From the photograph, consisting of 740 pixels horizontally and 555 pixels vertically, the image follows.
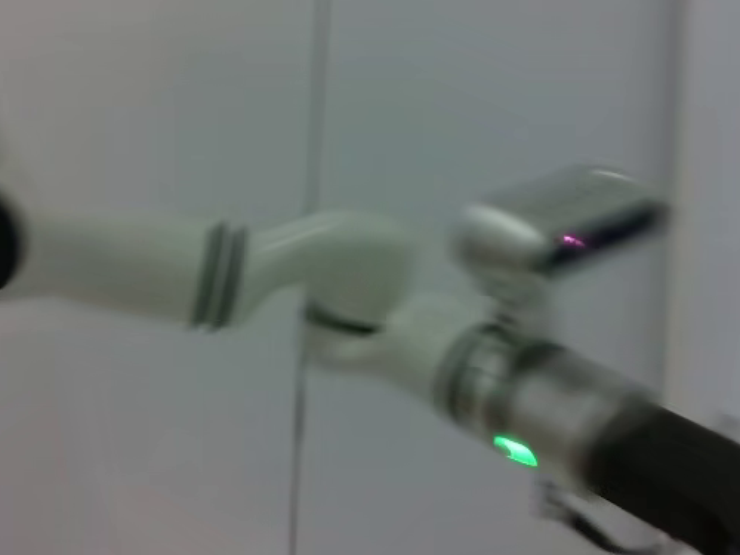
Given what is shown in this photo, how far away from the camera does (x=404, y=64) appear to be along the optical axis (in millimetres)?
805

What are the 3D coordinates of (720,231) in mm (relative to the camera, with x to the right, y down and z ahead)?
(324, -43, 844)

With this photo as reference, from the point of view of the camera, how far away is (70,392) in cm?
74.0

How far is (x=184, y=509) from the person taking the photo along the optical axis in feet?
2.534

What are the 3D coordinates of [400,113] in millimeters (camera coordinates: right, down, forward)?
(27, -148, 807)

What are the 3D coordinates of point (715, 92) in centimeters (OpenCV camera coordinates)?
(32.3, -17.3, 85.4)

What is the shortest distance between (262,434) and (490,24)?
424mm

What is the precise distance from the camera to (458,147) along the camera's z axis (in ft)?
2.702

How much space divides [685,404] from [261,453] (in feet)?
1.353

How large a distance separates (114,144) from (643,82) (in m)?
0.495

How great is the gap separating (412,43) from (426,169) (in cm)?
11.3

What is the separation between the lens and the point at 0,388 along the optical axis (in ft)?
2.378

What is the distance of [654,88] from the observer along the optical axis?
872 millimetres

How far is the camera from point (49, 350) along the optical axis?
733 millimetres

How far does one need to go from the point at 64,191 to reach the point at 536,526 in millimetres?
528

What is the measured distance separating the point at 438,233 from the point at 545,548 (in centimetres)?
32.0

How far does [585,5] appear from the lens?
2.779ft

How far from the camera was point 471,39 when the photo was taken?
2.692 feet
